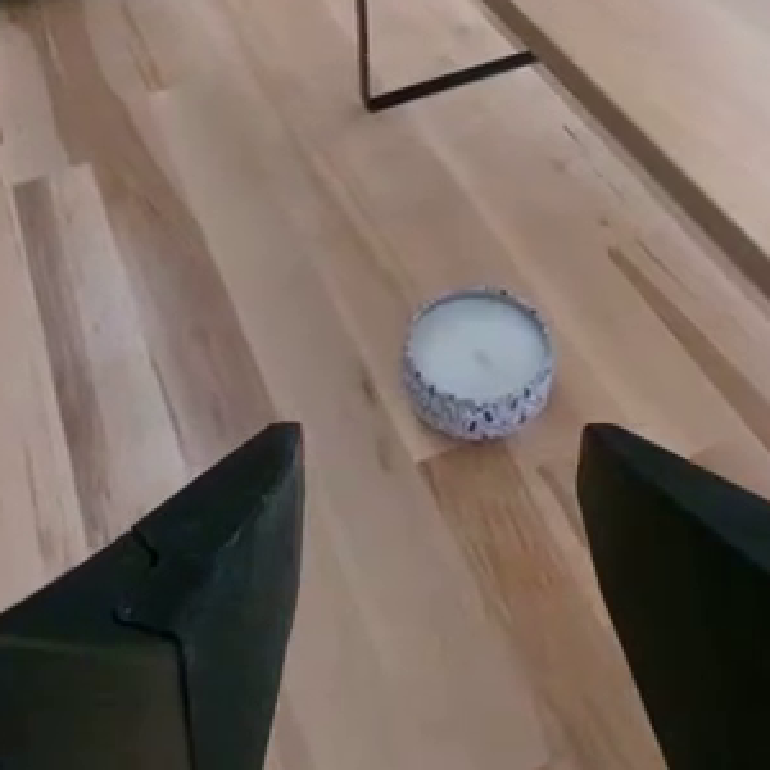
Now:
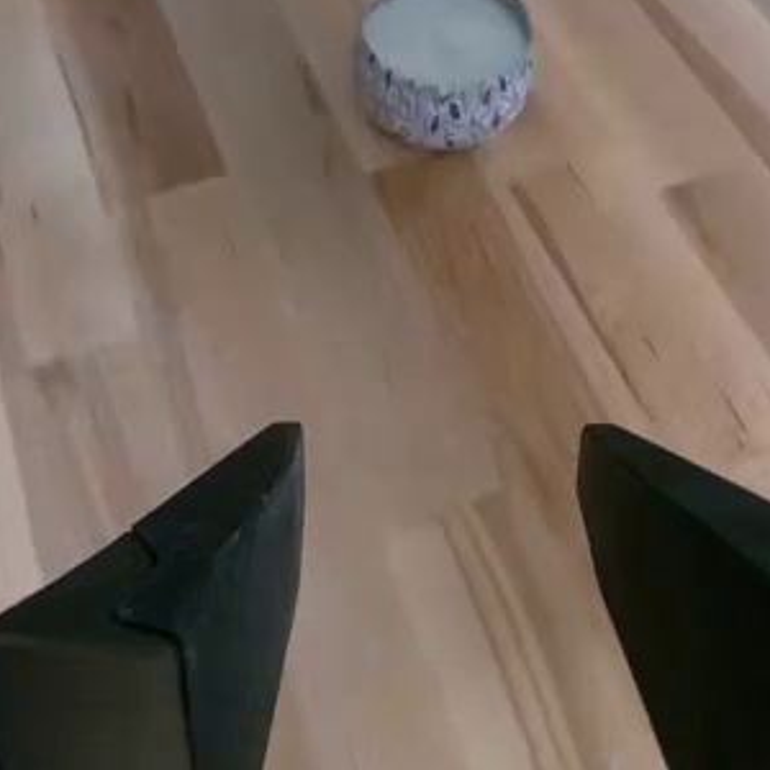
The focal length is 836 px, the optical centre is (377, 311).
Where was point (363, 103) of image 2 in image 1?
[411, 405]
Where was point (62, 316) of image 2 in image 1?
hidden
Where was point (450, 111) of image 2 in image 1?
[485, 417]
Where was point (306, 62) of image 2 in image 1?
[360, 360]
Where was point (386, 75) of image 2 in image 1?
[429, 389]
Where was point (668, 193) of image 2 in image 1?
hidden
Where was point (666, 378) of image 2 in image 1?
hidden
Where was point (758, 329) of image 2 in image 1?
hidden
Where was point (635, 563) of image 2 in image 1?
on the gripper
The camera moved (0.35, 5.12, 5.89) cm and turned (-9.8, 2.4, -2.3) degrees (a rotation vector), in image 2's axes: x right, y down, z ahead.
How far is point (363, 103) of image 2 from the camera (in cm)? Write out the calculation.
In image 1: (411, 405)
Lens distortion: small
Corrected for the turn = (411, 405) rotated by (9.8, -2.4, 2.3) degrees = (375, 262)
Disparity in y = 262 − 103 = 159 px
Pixels from centre = 262 − 311 = -49 px
Depth = (focal length × move down − pixels from centre × move ahead) / disparity = (836 × 5.12 − (-49) × 5.89) / 159 = (4280.32 − (-288.61)) / 159 = 4568.93 / 159 = 28.7 cm
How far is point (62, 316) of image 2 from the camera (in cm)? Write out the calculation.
In image 1: hidden, so can't triangulate
Depth ≈ 26.5 cm
